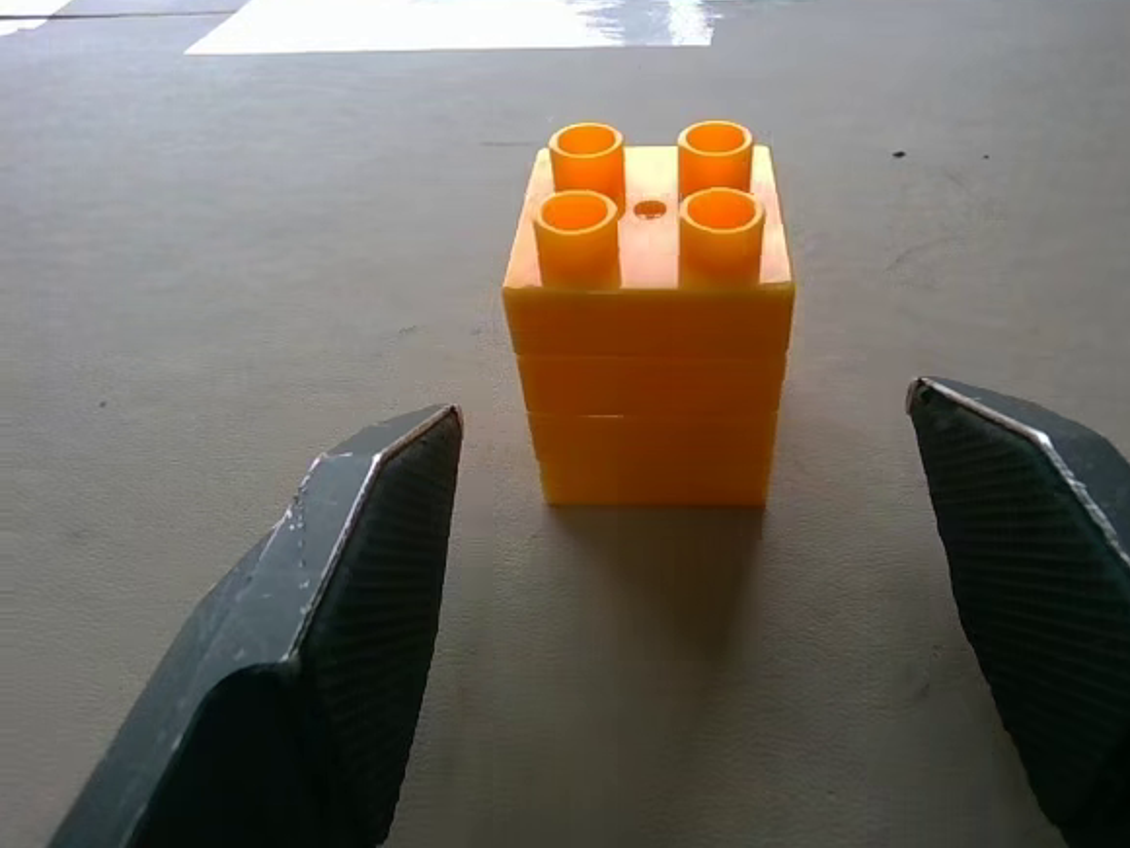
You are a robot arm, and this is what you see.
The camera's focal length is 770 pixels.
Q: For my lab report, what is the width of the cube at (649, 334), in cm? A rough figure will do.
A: Approximately 3 centimetres.
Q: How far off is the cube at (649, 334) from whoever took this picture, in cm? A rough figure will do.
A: Depth: 9 centimetres.
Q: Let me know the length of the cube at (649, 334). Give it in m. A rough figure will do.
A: About 0.05 metres, I think.
